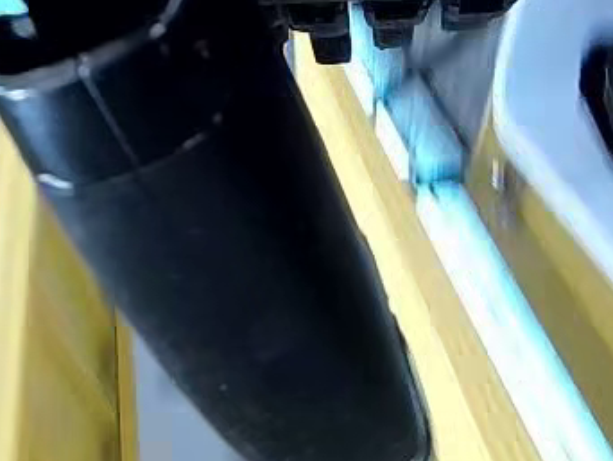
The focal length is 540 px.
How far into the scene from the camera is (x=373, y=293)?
7.3 centimetres

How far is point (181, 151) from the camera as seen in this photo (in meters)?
0.052

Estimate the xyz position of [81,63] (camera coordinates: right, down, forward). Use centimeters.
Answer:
(-1.9, -1.4, 4.6)

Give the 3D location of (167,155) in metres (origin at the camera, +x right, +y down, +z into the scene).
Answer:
(-0.013, -0.007, 0.052)

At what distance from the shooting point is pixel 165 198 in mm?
55

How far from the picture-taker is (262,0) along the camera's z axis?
6.7 centimetres

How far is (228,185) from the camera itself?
56mm

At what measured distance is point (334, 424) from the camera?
3.04 inches

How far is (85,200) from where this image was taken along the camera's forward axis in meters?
0.055

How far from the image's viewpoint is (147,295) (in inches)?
2.49

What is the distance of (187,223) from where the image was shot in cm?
5.7

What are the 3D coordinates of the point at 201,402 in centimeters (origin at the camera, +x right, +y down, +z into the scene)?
(-1.4, 2.3, 7.5)
